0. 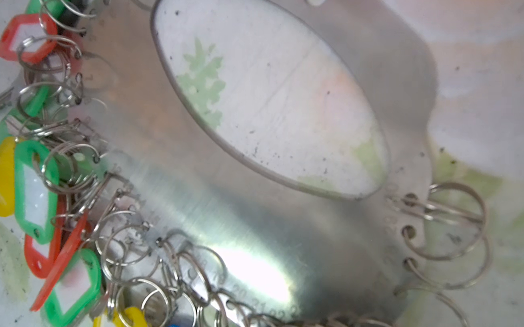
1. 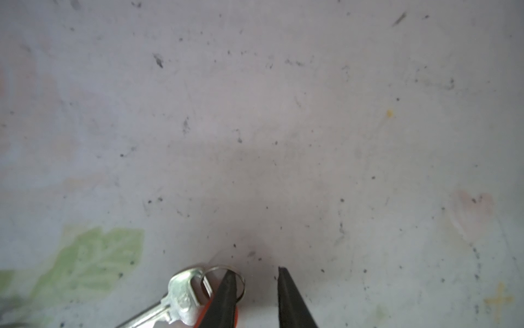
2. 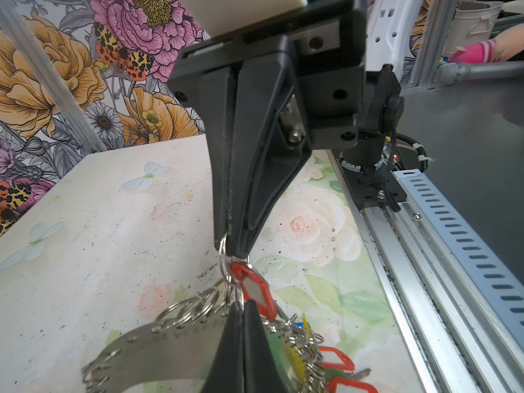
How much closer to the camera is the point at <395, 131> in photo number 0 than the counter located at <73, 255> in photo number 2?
27.3cm
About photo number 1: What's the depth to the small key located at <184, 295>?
approx. 9.2cm
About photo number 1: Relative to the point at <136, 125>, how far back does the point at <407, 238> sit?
approx. 2.7cm
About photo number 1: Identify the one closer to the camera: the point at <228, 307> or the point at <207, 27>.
the point at <228, 307>
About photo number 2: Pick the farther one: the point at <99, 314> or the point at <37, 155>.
the point at <37, 155>
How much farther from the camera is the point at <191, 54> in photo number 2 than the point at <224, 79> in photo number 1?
2.4cm
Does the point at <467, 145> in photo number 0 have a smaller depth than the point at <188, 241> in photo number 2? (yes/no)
yes
